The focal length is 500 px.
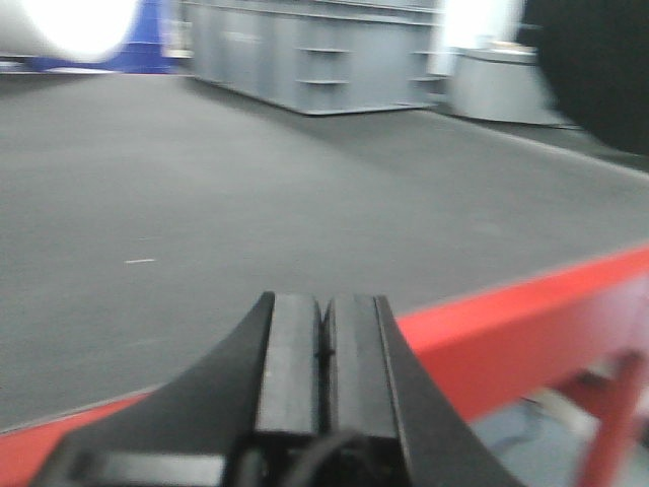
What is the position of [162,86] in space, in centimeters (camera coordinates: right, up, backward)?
(-36.2, 32.5, -121.4)

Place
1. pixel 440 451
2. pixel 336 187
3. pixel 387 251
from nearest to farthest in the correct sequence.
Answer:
pixel 440 451
pixel 387 251
pixel 336 187

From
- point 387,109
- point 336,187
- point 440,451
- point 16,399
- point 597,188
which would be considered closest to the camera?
point 440,451

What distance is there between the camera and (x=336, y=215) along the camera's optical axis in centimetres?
54.8

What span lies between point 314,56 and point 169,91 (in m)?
0.39

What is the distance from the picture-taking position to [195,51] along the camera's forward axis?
115.1cm

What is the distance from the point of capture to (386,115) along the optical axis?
1.11m

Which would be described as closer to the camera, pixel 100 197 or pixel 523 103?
pixel 100 197

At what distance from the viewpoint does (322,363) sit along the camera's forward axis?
8.7cm

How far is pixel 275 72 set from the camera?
97.7cm

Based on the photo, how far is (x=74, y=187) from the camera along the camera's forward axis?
55.9 centimetres

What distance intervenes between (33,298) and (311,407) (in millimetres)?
337

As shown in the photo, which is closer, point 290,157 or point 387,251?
point 387,251

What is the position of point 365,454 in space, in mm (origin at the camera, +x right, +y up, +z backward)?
(7, -31, -68)

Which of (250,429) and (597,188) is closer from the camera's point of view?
(250,429)

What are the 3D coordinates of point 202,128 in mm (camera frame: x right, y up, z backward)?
(-189, 159, -856)

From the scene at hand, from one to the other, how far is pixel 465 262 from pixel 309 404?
41.5 centimetres

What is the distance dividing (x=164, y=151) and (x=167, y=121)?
19.2 centimetres

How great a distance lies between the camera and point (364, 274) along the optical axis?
0.43m

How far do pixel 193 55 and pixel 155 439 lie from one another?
3.862ft

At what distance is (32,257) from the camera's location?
1.332ft

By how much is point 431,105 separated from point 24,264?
1036 mm

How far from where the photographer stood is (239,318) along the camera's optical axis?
0.35 meters
